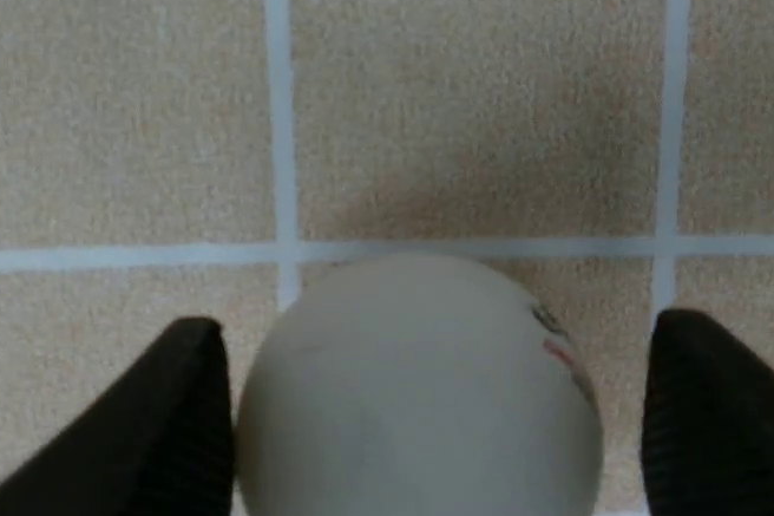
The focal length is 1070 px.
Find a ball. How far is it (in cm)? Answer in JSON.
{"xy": [418, 410], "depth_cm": 10.2}
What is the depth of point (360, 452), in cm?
10.1
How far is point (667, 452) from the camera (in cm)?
11.0
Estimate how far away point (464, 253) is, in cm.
13.9
